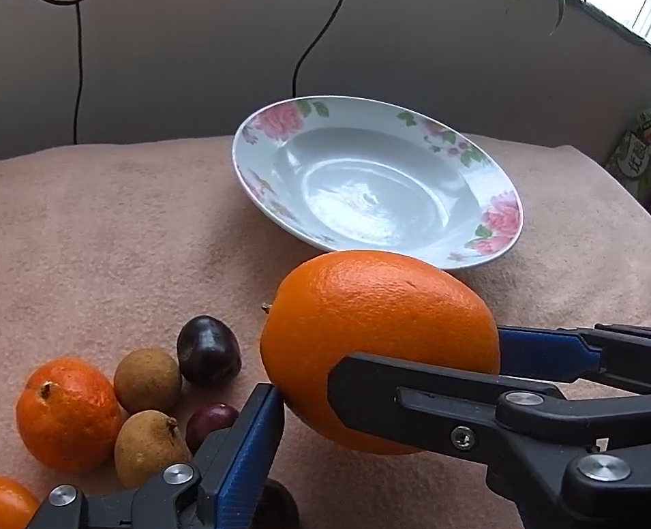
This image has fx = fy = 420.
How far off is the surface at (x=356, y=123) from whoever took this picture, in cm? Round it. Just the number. 30
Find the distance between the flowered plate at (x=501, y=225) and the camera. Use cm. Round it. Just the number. 23
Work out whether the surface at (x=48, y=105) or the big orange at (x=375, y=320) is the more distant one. surface at (x=48, y=105)
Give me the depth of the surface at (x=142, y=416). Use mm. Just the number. 125
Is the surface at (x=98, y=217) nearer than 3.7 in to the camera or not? no
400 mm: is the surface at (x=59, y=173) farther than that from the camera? no
